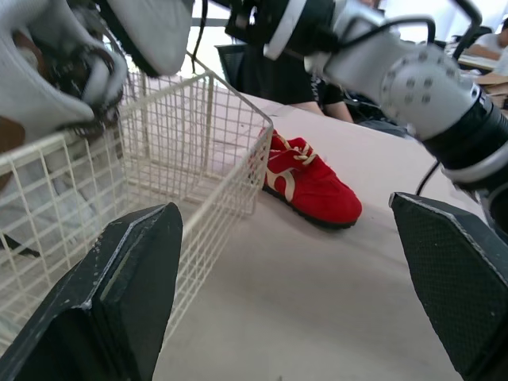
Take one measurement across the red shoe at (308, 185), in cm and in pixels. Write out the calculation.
Actual size ≈ 6.5 cm
Edge pixels: (293, 208), (324, 163)
Apparent size = √((324 − 293)² + (208 − 163)²) = 55 px
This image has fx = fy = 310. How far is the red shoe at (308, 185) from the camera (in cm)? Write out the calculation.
Distance = focal length × actual size ÷ apparent size = 310 × 6.5 ÷ 55 = 36.6 cm
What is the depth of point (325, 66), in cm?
23.3
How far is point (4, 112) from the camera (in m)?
0.122
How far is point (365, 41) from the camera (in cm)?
21.8
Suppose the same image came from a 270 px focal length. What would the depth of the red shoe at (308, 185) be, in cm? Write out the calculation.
Distance = focal length × actual size ÷ apparent size = 270 × 6.5 ÷ 55 = 31.9 cm
